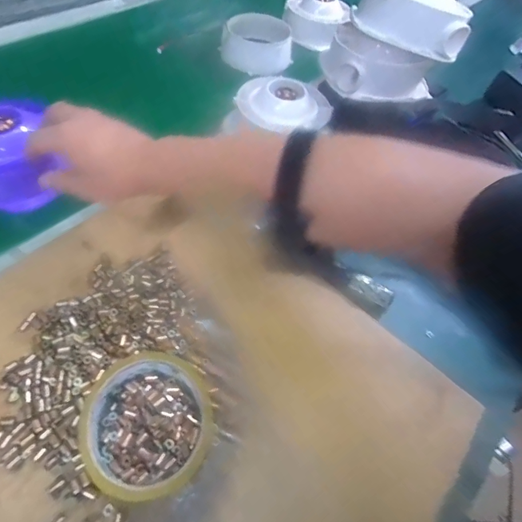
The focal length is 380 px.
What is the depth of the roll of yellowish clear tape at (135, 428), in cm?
28.0
